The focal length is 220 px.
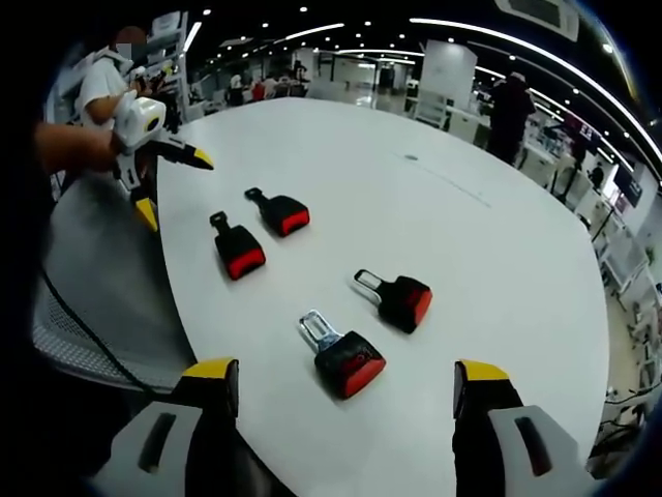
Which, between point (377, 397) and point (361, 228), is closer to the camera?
point (377, 397)

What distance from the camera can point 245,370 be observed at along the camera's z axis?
178mm

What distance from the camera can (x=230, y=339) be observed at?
197 millimetres

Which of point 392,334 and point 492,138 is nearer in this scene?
point 392,334

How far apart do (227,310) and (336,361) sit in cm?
13.8

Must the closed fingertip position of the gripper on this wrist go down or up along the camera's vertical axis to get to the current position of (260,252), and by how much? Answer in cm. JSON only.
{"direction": "up", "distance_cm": 6.6}

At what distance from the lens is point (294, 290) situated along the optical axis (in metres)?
0.245

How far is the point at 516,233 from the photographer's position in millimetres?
357

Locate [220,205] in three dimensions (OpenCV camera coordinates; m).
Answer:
(-0.216, -0.093, 0.355)

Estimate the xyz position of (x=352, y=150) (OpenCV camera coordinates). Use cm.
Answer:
(3.9, -29.0, 55.5)

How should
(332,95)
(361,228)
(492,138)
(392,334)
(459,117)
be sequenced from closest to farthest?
(392,334) < (361,228) < (332,95) < (492,138) < (459,117)

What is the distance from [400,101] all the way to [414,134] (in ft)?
11.931

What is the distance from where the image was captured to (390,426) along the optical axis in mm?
149

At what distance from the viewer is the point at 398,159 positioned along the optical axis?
53.1 cm

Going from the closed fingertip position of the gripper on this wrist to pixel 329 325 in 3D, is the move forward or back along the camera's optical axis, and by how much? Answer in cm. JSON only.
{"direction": "forward", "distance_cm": 9.0}

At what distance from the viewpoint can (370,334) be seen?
213 millimetres

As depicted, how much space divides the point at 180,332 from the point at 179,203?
297 millimetres

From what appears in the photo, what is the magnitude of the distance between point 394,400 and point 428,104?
3757 mm

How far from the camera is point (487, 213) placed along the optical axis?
39.1 centimetres

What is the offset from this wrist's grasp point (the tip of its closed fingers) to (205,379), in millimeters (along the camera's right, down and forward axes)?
(-64, -6, -51)

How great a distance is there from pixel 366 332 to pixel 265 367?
0.353ft

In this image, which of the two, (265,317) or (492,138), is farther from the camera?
(492,138)

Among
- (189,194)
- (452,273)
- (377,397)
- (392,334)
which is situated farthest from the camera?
(189,194)

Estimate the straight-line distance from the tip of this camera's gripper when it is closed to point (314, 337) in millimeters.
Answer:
87

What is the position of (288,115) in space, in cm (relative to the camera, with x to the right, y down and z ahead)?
(-24.5, -69.0, 89.7)

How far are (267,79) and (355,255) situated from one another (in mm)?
5195

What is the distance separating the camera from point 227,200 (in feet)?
1.205
